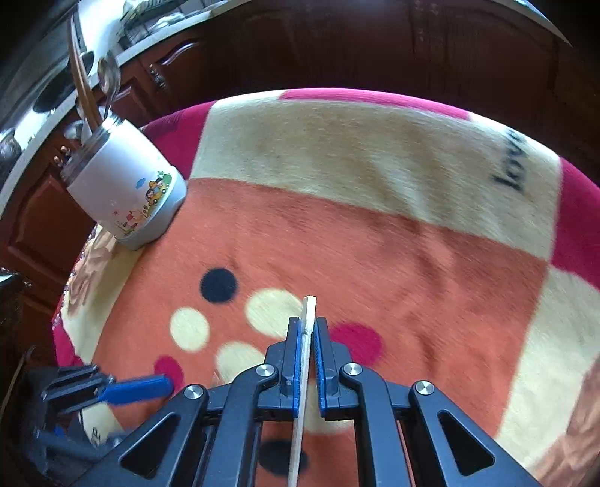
**Question:** For pixel (259, 411) and pixel (232, 238), whose distance to the camera is larger?
**Answer:** pixel (232, 238)

**Question:** Estimate the real-world distance between pixel (447, 320) and pixel (232, 238).
**Answer:** 6.3 inches

**Question:** What margin of depth does pixel (372, 160) have over pixel (447, 320)?
**Answer:** 1.2 inches

**Question:** is pixel (257, 77) more distant from the lens than pixel (128, 292)
Answer yes or no.
**Answer:** yes

**Question:** Has pixel (390, 111) got more than 10 inches of space between it and the camera? Answer yes or no.
**Answer:** no

**Question:** What's the as-the-crow-flies distance from pixel (257, 77) to pixel (390, 111)?
**Answer:** 38.7 inches

